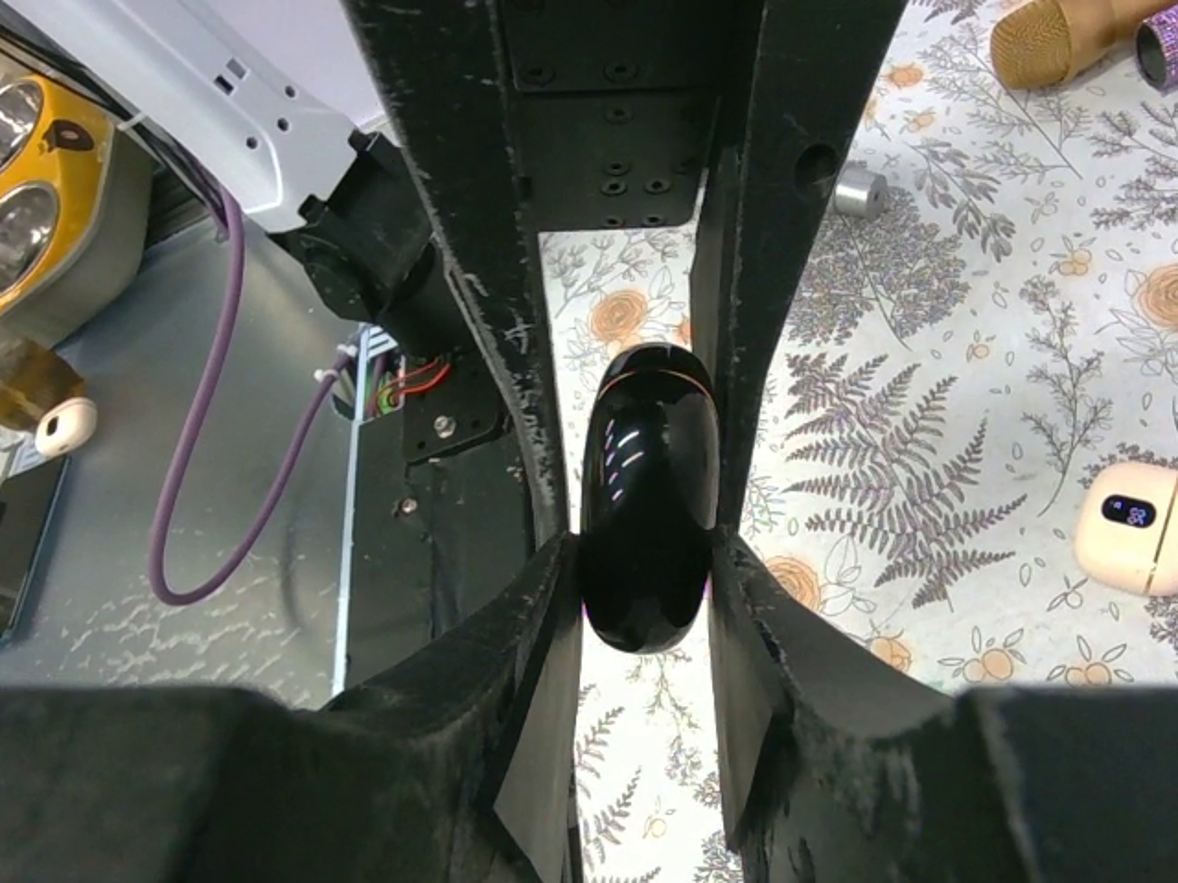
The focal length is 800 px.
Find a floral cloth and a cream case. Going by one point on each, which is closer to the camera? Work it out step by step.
Floral cloth: at (1127, 293), depth: about 38.3 cm
Cream case: at (1143, 528), depth: about 31.0 cm
Depths: 31.0 < 38.3
Answer: cream case
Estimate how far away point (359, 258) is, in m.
0.431
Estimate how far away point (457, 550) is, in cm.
46.1
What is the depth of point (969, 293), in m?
0.416
